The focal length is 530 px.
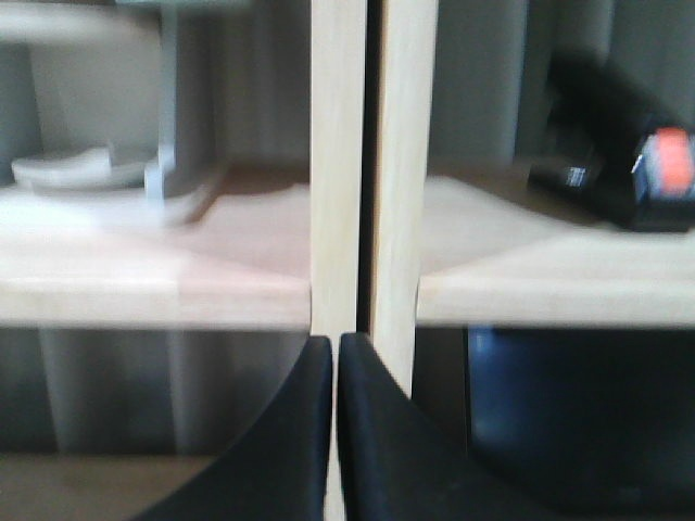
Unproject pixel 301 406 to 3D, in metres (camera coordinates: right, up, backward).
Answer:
(-0.005, -0.028, -0.090)

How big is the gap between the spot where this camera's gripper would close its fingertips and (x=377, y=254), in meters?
0.093

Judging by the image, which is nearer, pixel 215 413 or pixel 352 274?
pixel 352 274

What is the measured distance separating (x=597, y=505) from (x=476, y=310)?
412 millimetres

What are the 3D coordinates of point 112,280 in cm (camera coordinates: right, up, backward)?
(-9.8, -2.0, -24.1)

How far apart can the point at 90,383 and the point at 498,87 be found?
0.559 meters

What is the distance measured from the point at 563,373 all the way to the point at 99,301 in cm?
38.4

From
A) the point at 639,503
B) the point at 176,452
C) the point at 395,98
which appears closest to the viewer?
the point at 395,98

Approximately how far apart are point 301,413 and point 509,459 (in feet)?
1.667

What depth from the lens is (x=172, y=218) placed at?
326mm

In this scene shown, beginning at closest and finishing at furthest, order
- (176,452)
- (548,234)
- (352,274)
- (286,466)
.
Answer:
1. (286,466)
2. (352,274)
3. (548,234)
4. (176,452)

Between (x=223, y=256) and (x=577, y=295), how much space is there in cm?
16.5

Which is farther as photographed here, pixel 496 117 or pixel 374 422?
pixel 496 117

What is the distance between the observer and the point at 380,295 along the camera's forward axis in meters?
0.215

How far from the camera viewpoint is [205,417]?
2.098 ft

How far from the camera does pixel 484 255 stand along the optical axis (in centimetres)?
25.7

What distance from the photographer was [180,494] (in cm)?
6.6

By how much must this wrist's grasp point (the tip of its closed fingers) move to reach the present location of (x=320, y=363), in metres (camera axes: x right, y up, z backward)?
(-0.003, 0.005, 0.015)

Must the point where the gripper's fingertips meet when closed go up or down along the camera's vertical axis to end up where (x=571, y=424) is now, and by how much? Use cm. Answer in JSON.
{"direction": "down", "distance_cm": 15.4}

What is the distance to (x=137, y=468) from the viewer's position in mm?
585

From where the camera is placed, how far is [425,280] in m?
0.224

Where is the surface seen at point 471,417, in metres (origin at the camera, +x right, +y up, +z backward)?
(0.119, -0.157, -0.467)

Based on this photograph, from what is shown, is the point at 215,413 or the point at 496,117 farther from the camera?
the point at 215,413

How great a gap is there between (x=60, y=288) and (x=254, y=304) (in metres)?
0.085

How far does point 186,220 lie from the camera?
32.8cm

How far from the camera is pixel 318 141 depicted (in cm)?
19.5

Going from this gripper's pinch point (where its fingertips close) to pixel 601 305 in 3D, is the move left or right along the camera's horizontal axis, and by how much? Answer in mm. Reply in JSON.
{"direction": "right", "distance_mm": 112}
